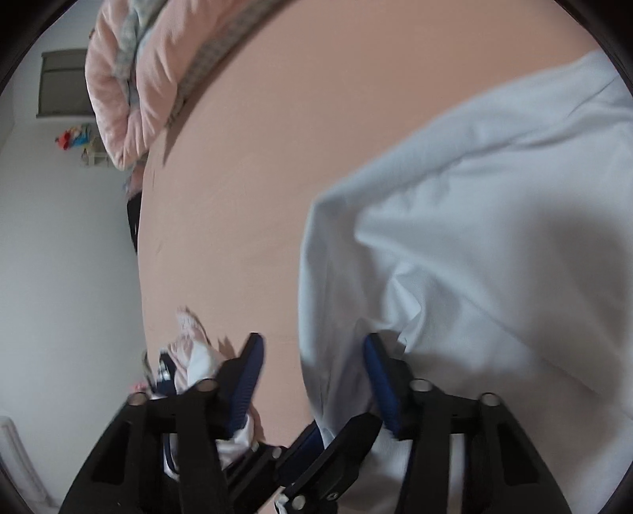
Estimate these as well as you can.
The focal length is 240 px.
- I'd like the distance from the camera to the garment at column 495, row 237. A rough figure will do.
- 85 millimetres.
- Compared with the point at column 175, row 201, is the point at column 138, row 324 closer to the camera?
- No.
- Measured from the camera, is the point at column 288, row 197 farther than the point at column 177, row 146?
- No.
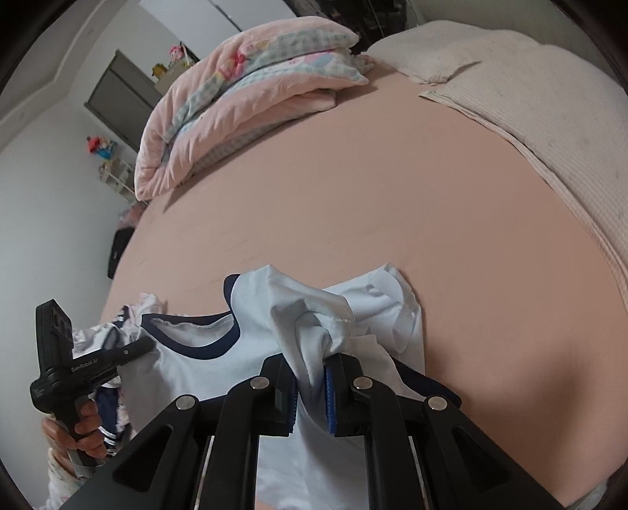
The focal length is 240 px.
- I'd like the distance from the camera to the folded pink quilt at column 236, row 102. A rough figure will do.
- 505 millimetres.
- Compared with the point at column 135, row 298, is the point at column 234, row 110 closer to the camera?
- Yes.
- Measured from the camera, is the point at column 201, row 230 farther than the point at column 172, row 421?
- Yes.
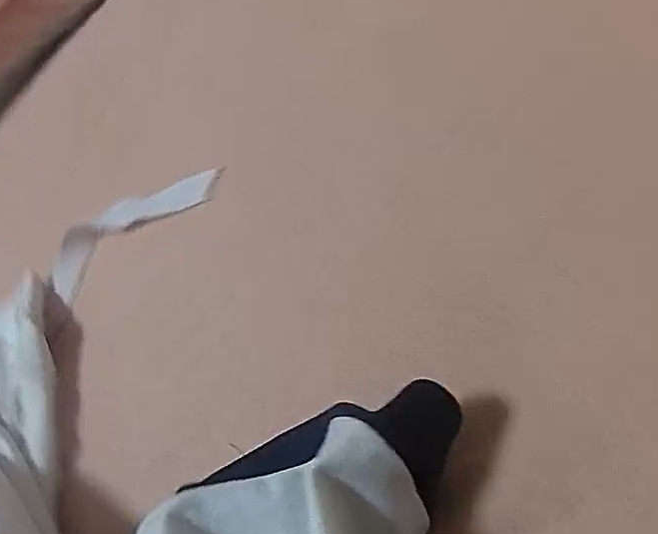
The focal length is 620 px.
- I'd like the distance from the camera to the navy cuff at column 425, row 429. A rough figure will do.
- 118 millimetres.
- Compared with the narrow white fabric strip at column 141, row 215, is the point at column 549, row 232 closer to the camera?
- Yes.
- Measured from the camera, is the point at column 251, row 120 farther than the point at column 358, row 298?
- Yes.
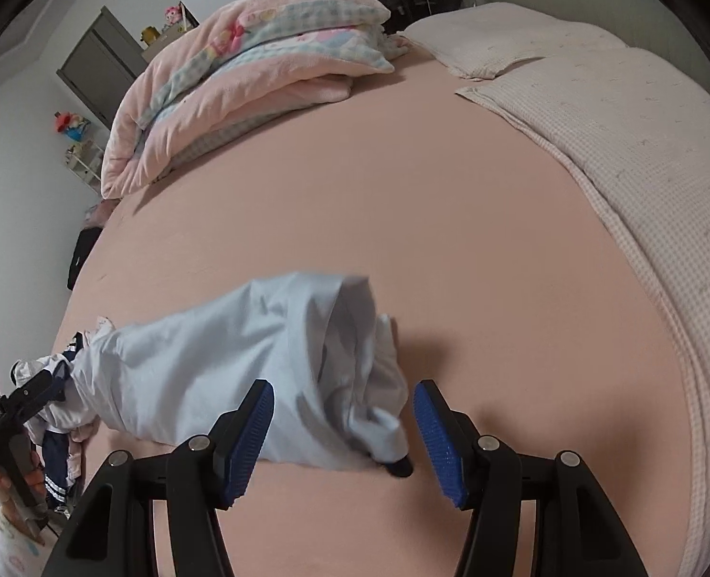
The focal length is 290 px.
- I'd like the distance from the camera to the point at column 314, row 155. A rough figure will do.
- 423 millimetres.
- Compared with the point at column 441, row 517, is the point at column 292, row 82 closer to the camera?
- No.
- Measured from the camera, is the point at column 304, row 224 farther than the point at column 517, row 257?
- Yes.
